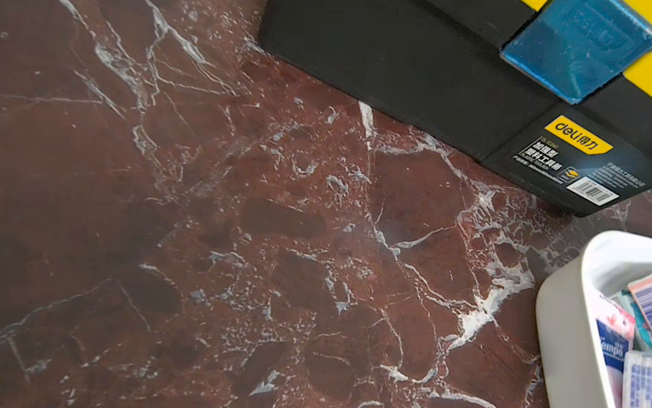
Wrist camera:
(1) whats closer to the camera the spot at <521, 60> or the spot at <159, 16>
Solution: Closer: the spot at <521, 60>
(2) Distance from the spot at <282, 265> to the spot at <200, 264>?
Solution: Around 4.5 centimetres.
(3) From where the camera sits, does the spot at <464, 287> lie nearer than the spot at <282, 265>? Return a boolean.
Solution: false
